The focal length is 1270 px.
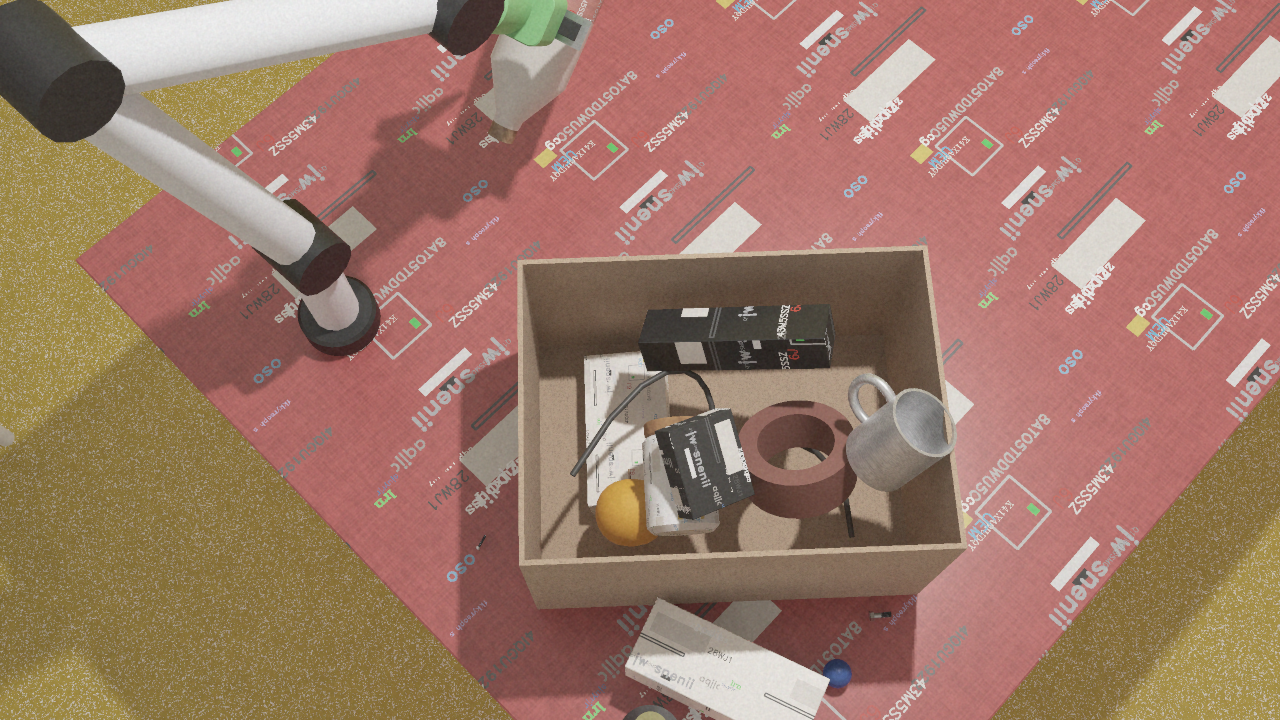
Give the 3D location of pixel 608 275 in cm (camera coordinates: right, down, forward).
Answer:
(-3.1, -8.4, 126.7)

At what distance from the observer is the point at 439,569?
4.428 feet

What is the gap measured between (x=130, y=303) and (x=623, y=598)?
2.186 ft

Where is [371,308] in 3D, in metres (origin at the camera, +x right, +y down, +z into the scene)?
(-0.300, -0.057, 1.420)

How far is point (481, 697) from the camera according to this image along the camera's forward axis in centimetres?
207.8

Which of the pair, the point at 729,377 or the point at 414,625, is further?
the point at 414,625

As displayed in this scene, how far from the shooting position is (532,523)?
124.2cm

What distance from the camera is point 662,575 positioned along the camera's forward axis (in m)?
1.195

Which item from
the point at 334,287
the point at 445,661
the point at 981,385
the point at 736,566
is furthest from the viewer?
the point at 445,661

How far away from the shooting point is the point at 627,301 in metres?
1.329

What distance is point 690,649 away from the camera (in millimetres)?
1252

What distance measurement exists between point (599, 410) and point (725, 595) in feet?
0.780

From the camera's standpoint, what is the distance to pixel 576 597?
128.1cm

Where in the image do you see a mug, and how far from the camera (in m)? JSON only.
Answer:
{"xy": [885, 441], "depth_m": 1.157}

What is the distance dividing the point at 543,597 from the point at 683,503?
19.2 cm

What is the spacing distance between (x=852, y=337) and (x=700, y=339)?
278 millimetres

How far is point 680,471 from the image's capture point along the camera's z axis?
46.30 inches

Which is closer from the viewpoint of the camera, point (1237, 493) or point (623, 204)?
point (623, 204)
